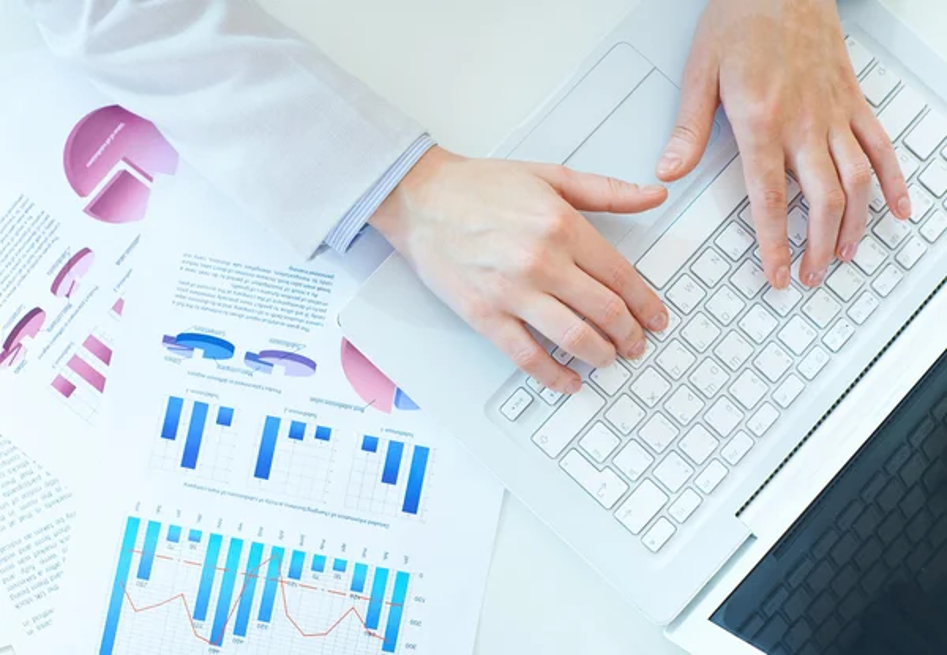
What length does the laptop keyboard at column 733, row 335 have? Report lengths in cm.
26.0 cm

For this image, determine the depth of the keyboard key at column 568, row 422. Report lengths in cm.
69.2 cm

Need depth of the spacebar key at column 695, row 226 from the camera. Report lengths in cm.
69.9 cm

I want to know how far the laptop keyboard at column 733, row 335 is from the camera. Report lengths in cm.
69.5 cm

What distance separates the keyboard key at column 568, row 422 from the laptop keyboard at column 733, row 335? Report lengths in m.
0.094 m

